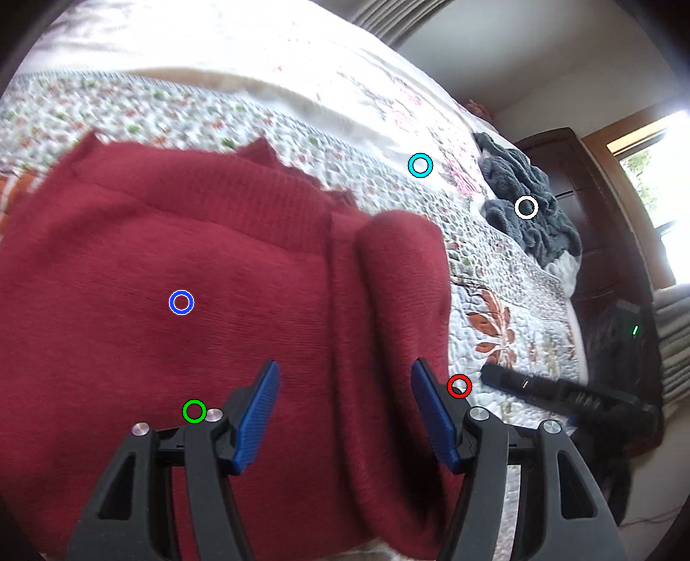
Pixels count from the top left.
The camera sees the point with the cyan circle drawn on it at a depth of 0.422m.
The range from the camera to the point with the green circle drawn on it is 0.111m.
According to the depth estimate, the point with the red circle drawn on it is 0.298m from the camera.
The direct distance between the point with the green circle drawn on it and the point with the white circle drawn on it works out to 0.951m.
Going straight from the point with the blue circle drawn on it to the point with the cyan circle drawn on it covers 0.440m.
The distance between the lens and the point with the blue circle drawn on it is 0.125m.
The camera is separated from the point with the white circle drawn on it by 0.688m.
